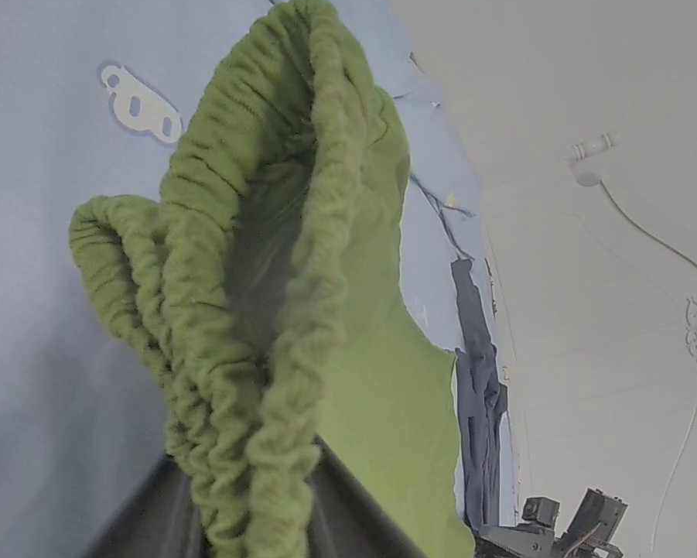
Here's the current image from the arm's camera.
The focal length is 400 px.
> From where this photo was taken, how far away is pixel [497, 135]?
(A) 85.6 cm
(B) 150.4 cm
(B) 150.4 cm
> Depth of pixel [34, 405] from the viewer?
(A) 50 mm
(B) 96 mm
(B) 96 mm
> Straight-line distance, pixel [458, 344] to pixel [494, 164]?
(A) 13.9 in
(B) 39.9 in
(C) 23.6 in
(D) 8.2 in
(B) 39.9 in
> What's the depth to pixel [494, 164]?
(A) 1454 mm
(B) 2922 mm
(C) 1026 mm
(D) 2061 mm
(A) 1454 mm
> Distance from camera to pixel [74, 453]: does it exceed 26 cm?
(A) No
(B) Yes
(A) No
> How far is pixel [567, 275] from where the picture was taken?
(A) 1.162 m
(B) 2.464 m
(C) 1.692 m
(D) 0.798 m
(A) 1.162 m
